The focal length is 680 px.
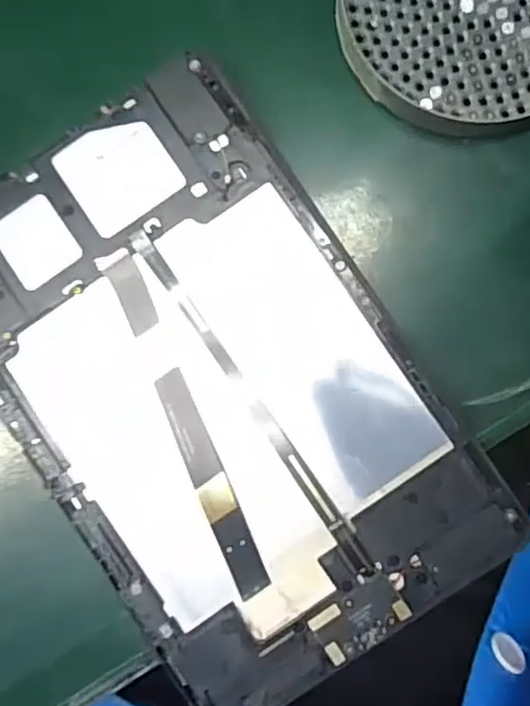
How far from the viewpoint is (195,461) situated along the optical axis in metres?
0.276

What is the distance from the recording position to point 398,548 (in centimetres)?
27.2

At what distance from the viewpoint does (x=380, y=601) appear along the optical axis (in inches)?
10.72

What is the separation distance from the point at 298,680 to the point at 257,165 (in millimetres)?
207

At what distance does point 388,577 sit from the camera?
274mm

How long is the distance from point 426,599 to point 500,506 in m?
0.047

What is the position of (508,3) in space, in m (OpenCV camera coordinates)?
(0.102, -0.147, 0.274)

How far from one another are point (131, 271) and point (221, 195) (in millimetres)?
48

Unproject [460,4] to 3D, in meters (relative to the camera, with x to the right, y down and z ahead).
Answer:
(0.082, -0.146, 0.274)

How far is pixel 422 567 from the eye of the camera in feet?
0.890

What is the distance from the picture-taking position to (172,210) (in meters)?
0.277

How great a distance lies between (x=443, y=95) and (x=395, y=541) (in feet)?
0.600

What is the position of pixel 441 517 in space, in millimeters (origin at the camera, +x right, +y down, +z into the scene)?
(70, 65, 270)

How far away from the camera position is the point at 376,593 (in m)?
0.273

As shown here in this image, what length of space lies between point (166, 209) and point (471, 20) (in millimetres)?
150

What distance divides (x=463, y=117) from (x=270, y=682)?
0.794 feet

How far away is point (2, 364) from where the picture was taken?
279mm

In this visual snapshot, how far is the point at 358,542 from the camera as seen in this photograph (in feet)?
0.895
